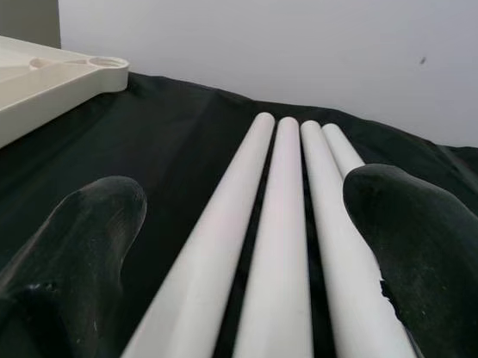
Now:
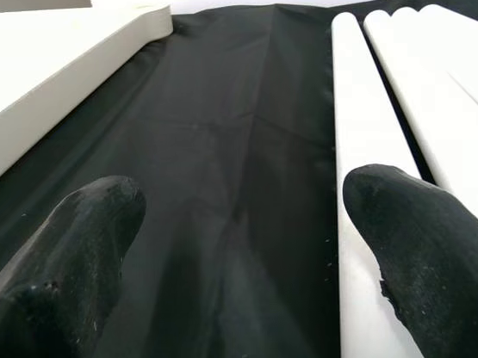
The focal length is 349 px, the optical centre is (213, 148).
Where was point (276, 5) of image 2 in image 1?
[217, 91]
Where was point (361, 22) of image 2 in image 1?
[276, 124]
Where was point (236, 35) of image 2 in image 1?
[174, 109]
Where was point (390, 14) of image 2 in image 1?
[300, 123]
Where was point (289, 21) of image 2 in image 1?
[222, 107]
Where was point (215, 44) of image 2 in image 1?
[155, 112]
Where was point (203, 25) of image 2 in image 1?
[153, 90]
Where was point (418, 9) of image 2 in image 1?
[321, 125]
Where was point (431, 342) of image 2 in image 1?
on the gripper
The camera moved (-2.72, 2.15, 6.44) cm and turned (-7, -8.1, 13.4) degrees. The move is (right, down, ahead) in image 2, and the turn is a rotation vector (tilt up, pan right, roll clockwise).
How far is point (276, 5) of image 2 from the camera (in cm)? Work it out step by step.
In image 1: (217, 91)
Lens distortion: small
Corrected for the turn = (217, 91) rotated by (7, 8.1, -13.4) degrees = (248, 40)
Disparity in y = 40 − 5 = 35 px
Pixels from centre = 40 − 148 = -108 px
Depth = (focal length × move down − pixels from centre × move ahead) / disparity = (349 × 2.15 − (-108) × 6.44) / 35 = (750.35 − (-695.52)) / 35 = 1445.87 / 35 = 41.3 cm
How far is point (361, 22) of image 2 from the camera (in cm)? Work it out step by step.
In image 1: (276, 124)
Lens distortion: small
Corrected for the turn = (276, 124) rotated by (7, 8.1, -13.4) degrees = (317, 58)
Disparity in x = 317 − 361 = -44 px
Pixels from centre = 317 − 213 = 104 px
Depth = (focal length × move right − pixels from centre × move ahead) / disparity = (349 × (-2.72) − 104 × 6.44) / (-44) = (-949.28 − 669.76) / (-44) = -1619.04 / (-44) = 36.8 cm
